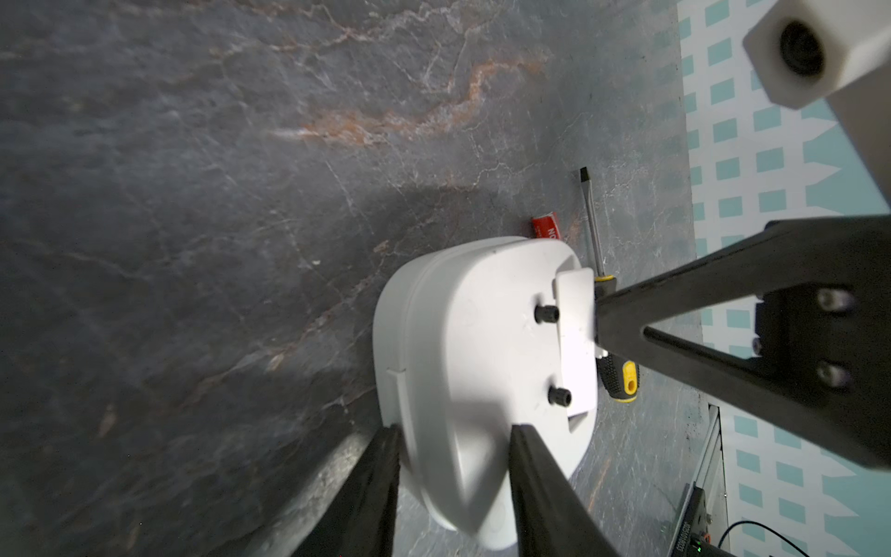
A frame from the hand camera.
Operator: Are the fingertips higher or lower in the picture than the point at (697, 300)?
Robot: Lower
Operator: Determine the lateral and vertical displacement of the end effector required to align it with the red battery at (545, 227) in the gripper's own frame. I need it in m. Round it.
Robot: Right by 0.05 m; up by 0.03 m
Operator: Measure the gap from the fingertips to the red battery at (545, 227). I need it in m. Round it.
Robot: 0.12 m
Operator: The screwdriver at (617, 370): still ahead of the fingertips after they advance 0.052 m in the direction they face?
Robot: Yes
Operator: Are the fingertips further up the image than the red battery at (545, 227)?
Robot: No
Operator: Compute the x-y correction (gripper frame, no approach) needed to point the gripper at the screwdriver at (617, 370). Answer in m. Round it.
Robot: Right by 0.11 m; down by 0.07 m
